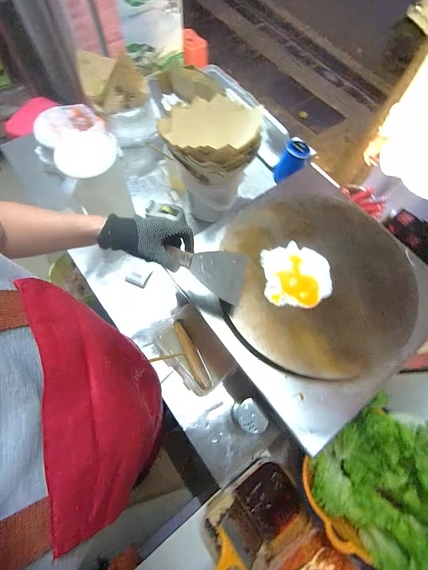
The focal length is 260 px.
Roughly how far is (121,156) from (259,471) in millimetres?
1018

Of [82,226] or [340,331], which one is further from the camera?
[340,331]

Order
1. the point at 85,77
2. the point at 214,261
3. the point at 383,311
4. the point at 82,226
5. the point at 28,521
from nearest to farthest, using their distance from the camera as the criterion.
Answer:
the point at 28,521 < the point at 82,226 < the point at 214,261 < the point at 383,311 < the point at 85,77

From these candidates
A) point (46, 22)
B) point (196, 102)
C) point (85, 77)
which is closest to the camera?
point (196, 102)

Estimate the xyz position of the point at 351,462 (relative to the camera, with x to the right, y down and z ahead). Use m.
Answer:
(0.275, 0.357, 0.515)

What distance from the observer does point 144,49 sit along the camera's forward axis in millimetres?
1370

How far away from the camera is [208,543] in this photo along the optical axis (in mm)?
505

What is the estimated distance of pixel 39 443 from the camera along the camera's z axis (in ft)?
0.643

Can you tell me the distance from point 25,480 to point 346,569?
2.128ft

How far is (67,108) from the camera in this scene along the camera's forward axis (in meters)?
0.824

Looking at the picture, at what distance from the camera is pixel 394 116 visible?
958 mm

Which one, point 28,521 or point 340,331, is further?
point 340,331

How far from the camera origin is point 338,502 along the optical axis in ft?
1.583

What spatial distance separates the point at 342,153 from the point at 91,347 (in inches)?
106.86

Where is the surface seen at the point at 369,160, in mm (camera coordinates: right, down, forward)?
(627, -502, 1051)

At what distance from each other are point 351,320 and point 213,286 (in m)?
0.271

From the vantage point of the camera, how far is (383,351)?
18.31 inches

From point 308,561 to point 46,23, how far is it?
2.334 m

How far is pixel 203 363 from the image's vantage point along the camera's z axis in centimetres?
61.2

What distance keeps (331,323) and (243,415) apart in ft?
0.802

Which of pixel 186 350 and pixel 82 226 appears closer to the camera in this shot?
pixel 82 226

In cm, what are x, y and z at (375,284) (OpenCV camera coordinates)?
(31.7, -0.1, 51.1)

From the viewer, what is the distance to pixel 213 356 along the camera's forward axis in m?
0.610
